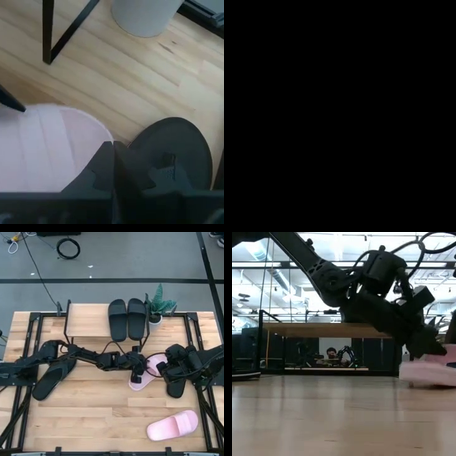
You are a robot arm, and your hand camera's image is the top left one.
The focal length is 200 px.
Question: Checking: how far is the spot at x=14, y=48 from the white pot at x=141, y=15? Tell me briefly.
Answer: Best guess: 18.1 cm.

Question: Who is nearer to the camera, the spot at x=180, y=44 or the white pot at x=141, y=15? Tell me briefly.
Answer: The white pot at x=141, y=15 is closer.

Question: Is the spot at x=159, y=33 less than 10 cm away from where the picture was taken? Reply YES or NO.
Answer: NO

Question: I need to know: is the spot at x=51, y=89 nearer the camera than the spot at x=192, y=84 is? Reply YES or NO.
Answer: YES

